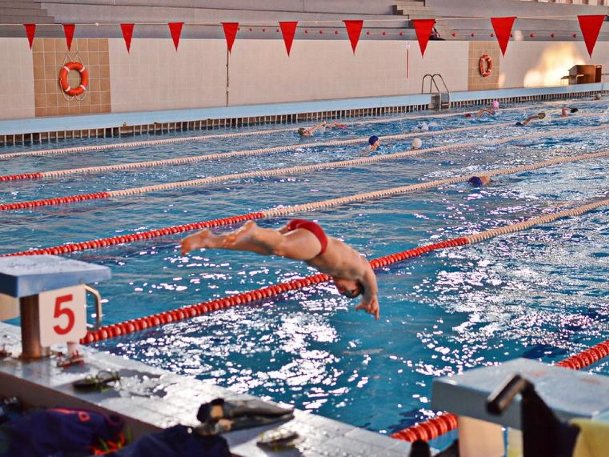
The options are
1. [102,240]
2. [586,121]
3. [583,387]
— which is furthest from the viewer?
[586,121]

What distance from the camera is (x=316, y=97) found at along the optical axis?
1842 centimetres

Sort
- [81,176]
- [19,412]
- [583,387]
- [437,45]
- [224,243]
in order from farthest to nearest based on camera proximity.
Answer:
1. [437,45]
2. [81,176]
3. [19,412]
4. [224,243]
5. [583,387]

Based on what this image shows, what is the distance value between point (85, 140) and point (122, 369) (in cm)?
1032

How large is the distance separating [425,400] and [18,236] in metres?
4.19

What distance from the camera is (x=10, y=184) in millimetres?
9226

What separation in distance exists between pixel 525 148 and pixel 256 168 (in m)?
4.10

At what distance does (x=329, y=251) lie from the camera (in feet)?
10.0

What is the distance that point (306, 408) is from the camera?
3.95 m

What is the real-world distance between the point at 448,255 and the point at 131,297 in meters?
2.36

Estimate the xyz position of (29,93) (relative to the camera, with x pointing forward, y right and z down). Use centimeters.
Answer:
(1400, -435, -213)

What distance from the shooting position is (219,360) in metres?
4.48

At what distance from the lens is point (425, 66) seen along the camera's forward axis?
67.6 ft

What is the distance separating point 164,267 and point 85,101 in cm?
919

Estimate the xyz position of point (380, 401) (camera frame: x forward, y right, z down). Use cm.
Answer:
(405, 35, 79)

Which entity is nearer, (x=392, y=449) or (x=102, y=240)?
(x=392, y=449)

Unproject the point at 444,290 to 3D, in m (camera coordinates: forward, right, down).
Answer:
(5.70, 0.90, 0.40)

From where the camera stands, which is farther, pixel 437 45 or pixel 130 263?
pixel 437 45

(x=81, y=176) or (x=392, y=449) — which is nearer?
(x=392, y=449)

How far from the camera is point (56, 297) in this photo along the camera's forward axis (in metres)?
3.32

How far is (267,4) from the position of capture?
1819cm

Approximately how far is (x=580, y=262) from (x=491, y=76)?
17036mm

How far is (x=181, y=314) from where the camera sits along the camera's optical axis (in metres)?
5.05
